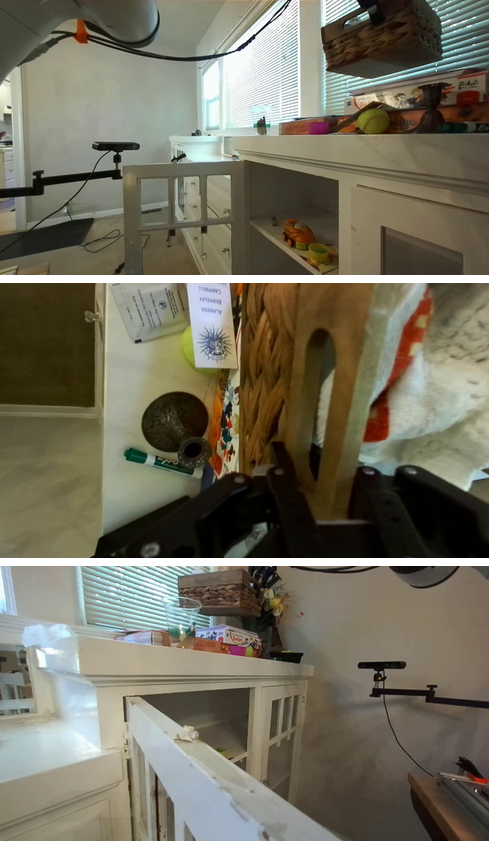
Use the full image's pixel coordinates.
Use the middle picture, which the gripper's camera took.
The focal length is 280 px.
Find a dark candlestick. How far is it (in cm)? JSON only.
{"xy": [176, 422], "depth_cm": 37.1}
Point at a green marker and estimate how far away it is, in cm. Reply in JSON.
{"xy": [164, 463], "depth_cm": 40.0}
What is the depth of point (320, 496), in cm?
11.9
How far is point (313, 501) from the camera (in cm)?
12.7
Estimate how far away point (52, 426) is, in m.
1.16
